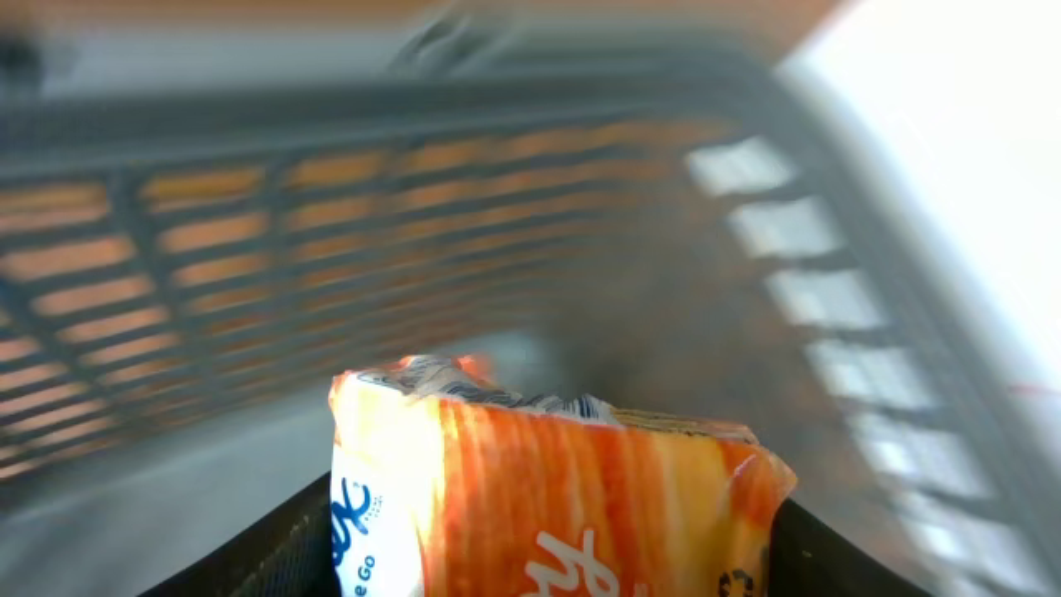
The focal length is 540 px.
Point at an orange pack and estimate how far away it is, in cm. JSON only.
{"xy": [499, 499], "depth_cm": 6.4}
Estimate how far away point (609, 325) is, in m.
0.344
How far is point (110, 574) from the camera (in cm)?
26.4
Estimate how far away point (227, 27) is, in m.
0.131
